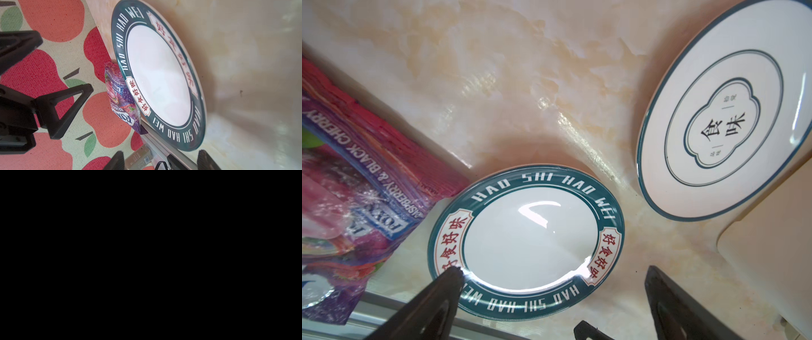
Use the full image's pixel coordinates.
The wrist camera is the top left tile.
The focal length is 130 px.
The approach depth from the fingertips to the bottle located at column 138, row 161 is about 19.0 cm.
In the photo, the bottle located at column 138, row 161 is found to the left of the gripper.
